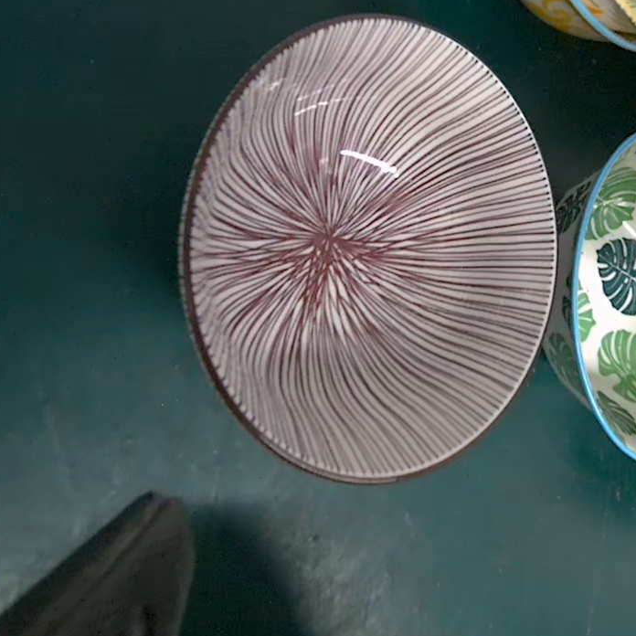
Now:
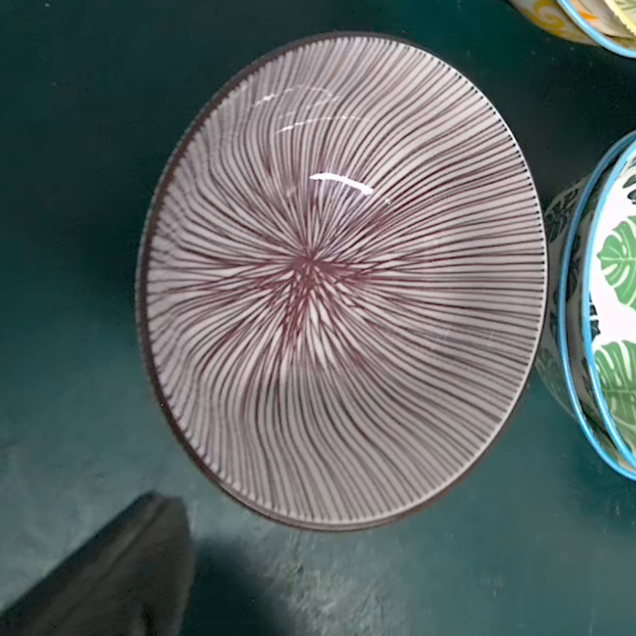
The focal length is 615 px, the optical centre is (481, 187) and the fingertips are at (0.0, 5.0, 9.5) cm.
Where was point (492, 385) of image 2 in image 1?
[503, 356]
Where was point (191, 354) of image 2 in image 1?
[221, 318]
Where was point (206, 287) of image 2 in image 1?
[234, 256]
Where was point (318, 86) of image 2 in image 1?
[343, 65]
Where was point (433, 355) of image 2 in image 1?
[445, 329]
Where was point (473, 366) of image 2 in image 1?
[484, 340]
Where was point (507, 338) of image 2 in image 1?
[517, 313]
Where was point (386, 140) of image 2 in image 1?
[405, 121]
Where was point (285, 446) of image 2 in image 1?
[308, 406]
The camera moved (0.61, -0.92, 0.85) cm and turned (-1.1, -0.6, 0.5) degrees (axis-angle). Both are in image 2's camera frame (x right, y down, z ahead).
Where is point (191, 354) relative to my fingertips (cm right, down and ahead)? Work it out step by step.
In image 1: (221, 318)
Lens distortion: small
Corrected for the turn = (221, 318) rotated by (1.1, 0.6, -0.5) degrees = (231, 307)
Parallax in y = 307 - 354 = -47 px
Pixels from centre = 307 - 187 = 120 px
Depth = (focal length × move down - pixels from centre × move ahead) / parallax = (615 × (-0.92) - 120 × 0.85) / (-47) = (-565.8 - 102) / (-47) = -667.8 / (-47) = 14.2 cm
Right of the camera ≈ -6.7 cm
Down from the camera ≈ 3.6 cm
From the fingertips = (right, down, depth) - fingertips = (-6.7, 3.6, 14.2) - (0.0, 5.0, 9.5) = (-6.7, -1.4, 4.7) cm
Between the fingers? no
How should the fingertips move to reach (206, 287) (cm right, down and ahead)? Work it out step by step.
In image 1: (234, 256)
Lens distortion: small
Corrected for the turn = (234, 256) rotated by (1.1, 0.6, -0.5) degrees = (242, 246)
Parallax in y = 246 - 287 = -41 px
Pixels from centre = 246 - 187 = 59 px
Depth = (focal length × move down - pixels from centre × move ahead) / parallax = (615 × (-0.92) - 59 × 0.85) / (-41) = (-565.8 - 50.15) / (-41) = -615.95 / (-41) = 15.0 cm
Right of the camera = (x - centre x) × depth / focal length = (206 - 481) × 15.0 / 615 = -6.7 cm
Down from the camera = (y - centre y) × depth / focal length = (287 - 187) × 15.0 / 615 = 2.4 cm
From the fingertips = (right, down, depth) - fingertips = (-6.7, 2.4, 15.0) - (0.0, 5.0, 9.5) = (-6.7, -2.6, 5.5) cm
Between the fingers? no
